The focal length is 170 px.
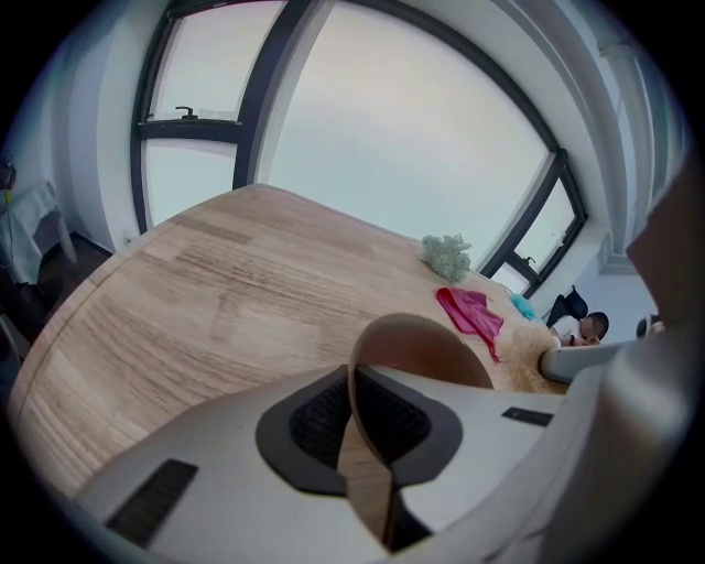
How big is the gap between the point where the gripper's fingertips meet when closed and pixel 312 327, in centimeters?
6.9

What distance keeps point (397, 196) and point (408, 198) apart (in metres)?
0.062

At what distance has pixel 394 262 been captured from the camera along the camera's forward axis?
1.160 feet

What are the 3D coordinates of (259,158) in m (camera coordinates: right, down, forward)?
(-0.434, -0.572, 0.634)

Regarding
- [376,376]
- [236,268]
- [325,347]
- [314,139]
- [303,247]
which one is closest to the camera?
[376,376]

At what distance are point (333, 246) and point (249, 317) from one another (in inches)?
7.89

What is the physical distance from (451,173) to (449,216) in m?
0.245

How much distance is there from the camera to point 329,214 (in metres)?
0.438

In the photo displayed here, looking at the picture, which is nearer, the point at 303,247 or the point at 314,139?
the point at 303,247

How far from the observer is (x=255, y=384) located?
10.1 centimetres

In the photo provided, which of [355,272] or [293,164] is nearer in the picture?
[355,272]

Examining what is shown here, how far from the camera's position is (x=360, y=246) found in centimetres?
35.2

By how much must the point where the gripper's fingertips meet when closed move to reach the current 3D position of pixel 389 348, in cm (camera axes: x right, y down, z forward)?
(2.3, 0.3, 1.5)

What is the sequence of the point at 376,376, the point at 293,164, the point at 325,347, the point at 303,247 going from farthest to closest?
the point at 293,164
the point at 303,247
the point at 325,347
the point at 376,376

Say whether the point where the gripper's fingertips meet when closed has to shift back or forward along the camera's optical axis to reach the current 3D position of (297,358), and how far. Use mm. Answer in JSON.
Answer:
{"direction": "forward", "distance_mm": 21}

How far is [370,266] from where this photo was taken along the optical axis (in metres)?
0.301

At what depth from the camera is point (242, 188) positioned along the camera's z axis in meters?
0.371

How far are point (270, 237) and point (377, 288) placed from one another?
0.189 metres

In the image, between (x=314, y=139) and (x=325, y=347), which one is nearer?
(x=325, y=347)

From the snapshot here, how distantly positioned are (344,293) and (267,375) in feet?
0.435

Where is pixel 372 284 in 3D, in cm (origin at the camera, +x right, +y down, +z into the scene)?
(3.5, 1.1, 25.7)

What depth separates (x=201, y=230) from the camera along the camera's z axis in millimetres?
195

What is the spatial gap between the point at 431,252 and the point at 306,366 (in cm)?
40.9

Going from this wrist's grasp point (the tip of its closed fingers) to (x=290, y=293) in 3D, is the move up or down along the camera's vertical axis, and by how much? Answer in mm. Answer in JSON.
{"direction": "up", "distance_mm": 35}

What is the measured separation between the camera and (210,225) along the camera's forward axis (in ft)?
0.699

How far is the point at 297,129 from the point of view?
582 mm

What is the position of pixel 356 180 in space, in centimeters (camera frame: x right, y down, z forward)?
(3.0, -47.4, 73.7)
